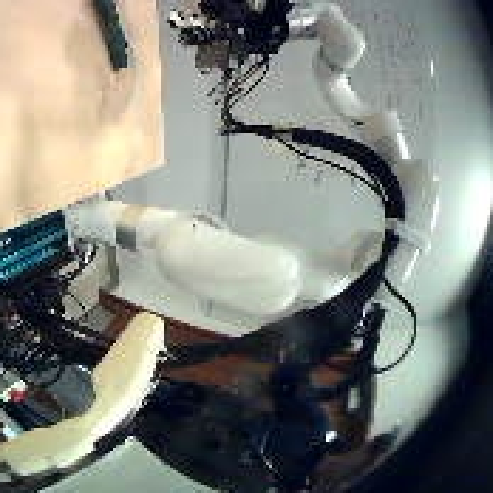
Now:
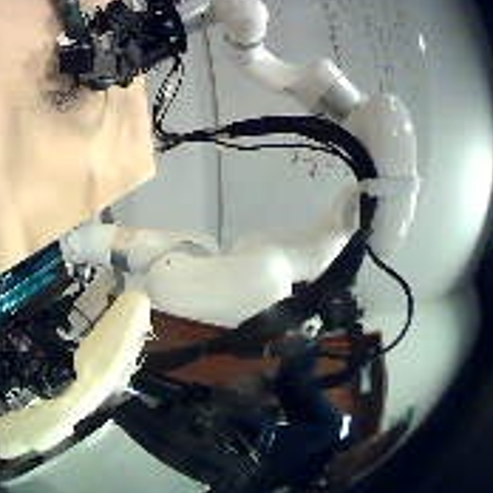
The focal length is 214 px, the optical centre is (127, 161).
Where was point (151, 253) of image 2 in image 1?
[159, 232]
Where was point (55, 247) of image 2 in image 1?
[58, 218]
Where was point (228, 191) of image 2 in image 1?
[231, 193]
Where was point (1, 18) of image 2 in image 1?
out of view
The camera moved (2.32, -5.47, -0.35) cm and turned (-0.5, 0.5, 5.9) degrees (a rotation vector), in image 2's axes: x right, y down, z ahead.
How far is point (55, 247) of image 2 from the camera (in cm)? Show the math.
In image 1: (58, 218)
Lens distortion: too large to triangulate
Estimated depth ~ 44.3 cm
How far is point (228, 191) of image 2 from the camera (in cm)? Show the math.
In image 1: (231, 193)
Lens distortion: too large to triangulate
Estimated depth ~ 112.0 cm
